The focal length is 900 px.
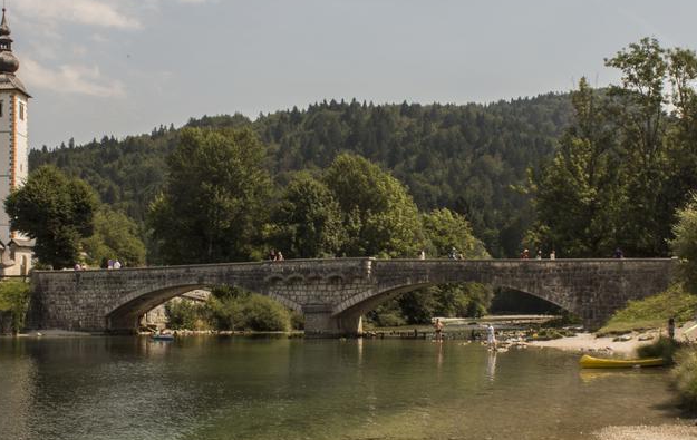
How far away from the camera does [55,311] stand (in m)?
71.8

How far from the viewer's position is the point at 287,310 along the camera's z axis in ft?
238

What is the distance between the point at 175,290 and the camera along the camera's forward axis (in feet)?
227

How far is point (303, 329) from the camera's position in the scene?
228ft

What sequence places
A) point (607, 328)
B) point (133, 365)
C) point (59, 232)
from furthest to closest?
1. point (59, 232)
2. point (607, 328)
3. point (133, 365)

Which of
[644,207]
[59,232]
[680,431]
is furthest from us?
[59,232]

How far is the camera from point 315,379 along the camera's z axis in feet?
120

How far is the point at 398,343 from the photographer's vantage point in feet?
196

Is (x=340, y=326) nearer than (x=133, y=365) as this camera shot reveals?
No

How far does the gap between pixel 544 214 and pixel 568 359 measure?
26.0 metres

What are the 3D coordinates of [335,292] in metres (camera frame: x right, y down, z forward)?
(-0.93, 5.02, 62.59)

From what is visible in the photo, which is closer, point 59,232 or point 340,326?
point 340,326

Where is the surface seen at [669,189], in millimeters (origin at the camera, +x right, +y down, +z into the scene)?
(21544, -2016, 60607)

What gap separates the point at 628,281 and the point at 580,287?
2.92m

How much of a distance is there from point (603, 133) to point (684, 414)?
4478 cm

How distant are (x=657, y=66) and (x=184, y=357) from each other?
3847 cm

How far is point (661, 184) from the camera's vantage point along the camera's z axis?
200ft

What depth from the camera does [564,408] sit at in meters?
26.3

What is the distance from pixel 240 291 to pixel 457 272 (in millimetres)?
25247

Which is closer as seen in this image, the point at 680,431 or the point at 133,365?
the point at 680,431

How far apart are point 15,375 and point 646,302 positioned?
34.6 m

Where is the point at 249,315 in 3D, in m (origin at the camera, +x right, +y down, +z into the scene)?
(-7.97, 7.70, 72.62)

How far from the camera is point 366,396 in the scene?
30688 millimetres
